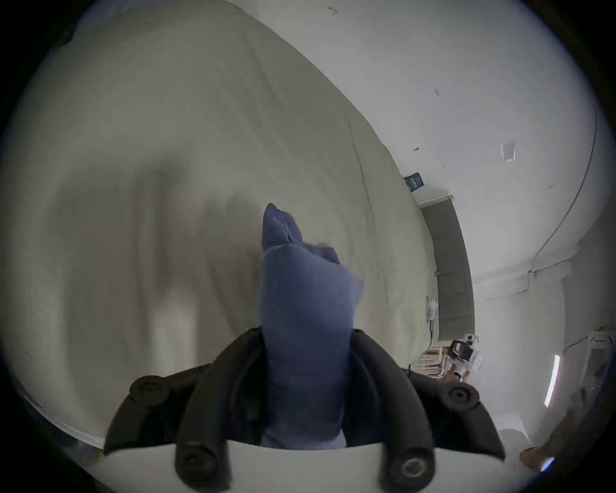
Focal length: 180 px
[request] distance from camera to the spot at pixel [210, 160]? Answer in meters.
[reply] ~0.158 m
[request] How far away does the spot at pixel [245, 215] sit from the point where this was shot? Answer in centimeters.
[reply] ~18.1 cm
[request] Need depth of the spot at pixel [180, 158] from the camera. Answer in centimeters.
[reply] ~13.4 cm
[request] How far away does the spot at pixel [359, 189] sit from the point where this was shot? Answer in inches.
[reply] ~16.1 in
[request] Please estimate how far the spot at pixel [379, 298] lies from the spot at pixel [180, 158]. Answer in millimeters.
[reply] ~419 mm
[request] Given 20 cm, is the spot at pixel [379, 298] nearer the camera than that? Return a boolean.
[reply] False
